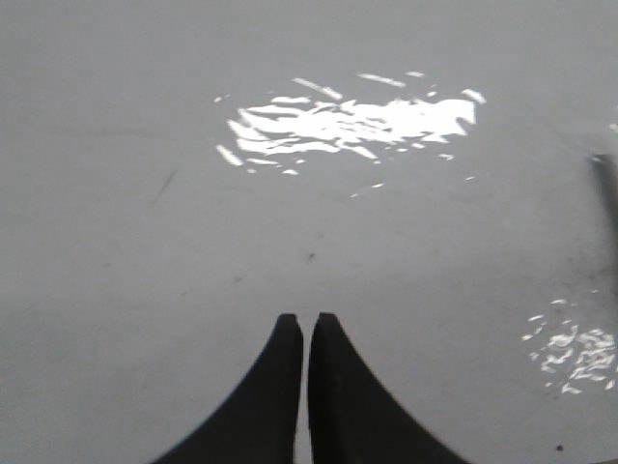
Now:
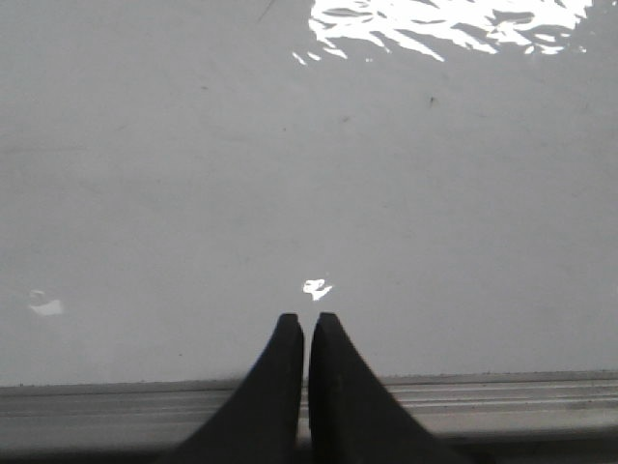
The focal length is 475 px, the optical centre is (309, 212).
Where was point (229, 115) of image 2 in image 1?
[125, 293]
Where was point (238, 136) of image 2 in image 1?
[134, 312]
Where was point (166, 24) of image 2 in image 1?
[64, 216]
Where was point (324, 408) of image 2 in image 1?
on the gripper
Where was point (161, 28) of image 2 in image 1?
[59, 220]
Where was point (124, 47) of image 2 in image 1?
[22, 240]
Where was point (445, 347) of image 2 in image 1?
out of view
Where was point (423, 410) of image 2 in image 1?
out of view
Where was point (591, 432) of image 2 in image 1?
out of view
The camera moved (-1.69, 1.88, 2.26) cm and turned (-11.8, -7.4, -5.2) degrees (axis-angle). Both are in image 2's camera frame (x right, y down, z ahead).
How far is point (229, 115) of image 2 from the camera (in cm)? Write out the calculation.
In image 1: (125, 293)
Lens distortion: small
With the camera's turn undone = (125, 293) rotated by (11.8, 7.4, 5.2) degrees = (192, 180)
Shift in y = 180 − 115 = 65 px
Pixels from centre = 180 − 212 = -32 px
Depth = (focal length × move down − pixels from centre × move ahead) / shift = (475 × 1.88 − (-32) × 2.26) / 65 = (893 − (-72.32)) / 65 = 965.32 / 65 = 14.9 cm
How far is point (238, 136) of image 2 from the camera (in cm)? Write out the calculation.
In image 1: (134, 312)
Lens distortion: small
With the camera's turn undone = (134, 312) rotated by (11.8, 7.4, 5.2) degrees = (200, 198)
Shift in y = 198 − 136 = 62 px
Pixels from centre = 198 − 212 = -14 px
Depth = (focal length × move down − pixels from centre × move ahead) / shift = (475 × 1.88 − (-14) × 2.26) / 62 = (893 − (-31.64)) / 62 = 924.64 / 62 = 14.9 cm
